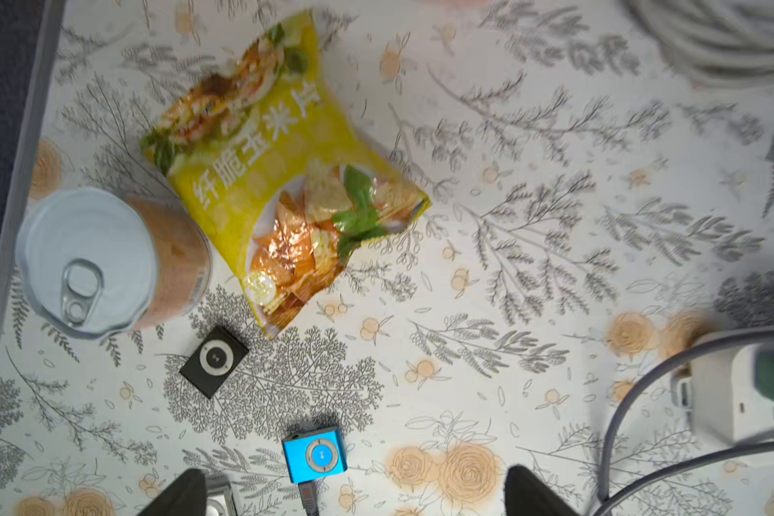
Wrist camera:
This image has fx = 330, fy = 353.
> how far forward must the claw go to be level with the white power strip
8.5 cm.
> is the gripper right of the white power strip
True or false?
False.
